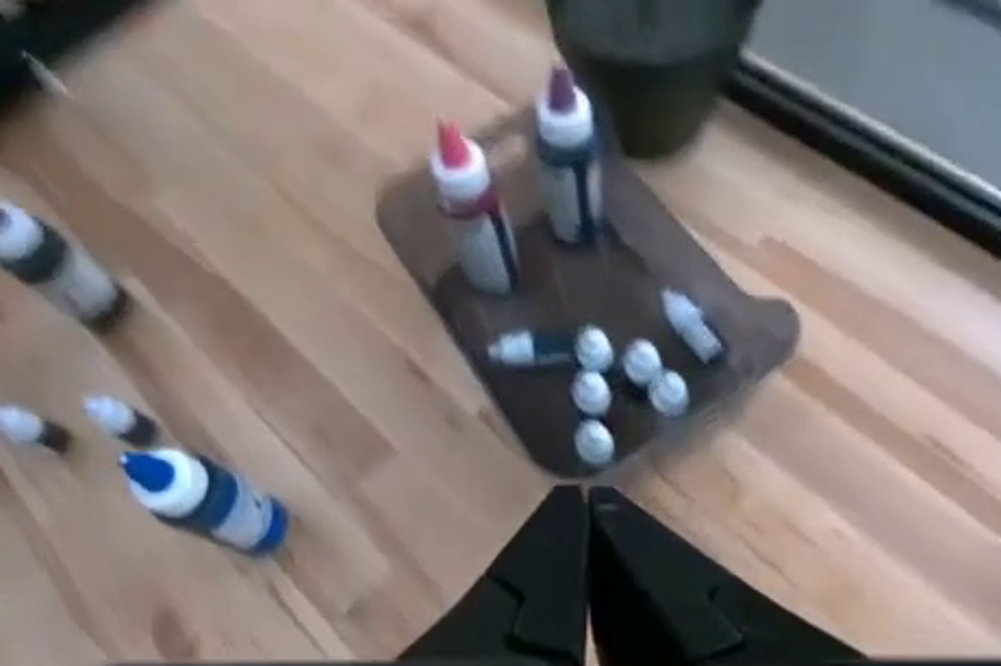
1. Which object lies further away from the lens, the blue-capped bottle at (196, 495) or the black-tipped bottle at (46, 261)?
The black-tipped bottle
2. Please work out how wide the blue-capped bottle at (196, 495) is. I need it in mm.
31 millimeters
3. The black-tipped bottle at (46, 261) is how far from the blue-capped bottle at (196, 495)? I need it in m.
0.194 meters
